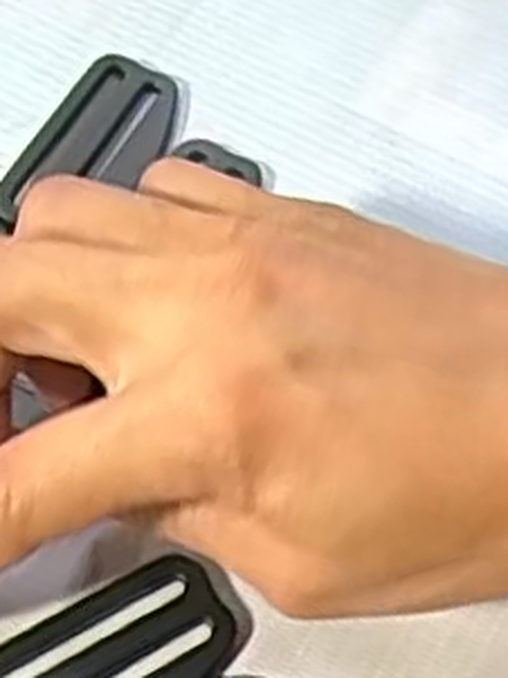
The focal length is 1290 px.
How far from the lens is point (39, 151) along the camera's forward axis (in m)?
0.310

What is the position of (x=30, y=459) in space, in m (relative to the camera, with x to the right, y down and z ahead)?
(-0.036, 0.019, 0.209)

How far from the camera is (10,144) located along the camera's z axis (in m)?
0.312

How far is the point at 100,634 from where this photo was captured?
9.64 inches

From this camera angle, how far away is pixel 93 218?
0.231 meters

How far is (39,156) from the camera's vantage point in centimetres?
30.9

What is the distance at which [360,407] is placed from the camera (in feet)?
0.650

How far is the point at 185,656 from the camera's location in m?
0.243

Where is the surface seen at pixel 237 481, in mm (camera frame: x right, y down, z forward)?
(-3, 22, 200)

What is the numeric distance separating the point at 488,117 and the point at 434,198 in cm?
3.1

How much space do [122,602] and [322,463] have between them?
7.0 centimetres

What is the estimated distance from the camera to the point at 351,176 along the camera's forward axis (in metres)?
0.310

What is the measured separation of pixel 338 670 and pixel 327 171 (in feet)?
0.403

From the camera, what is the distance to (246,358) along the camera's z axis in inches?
7.78

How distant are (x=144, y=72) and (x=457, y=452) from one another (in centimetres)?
16.1

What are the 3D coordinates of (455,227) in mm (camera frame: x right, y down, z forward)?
(48, -26, 305)
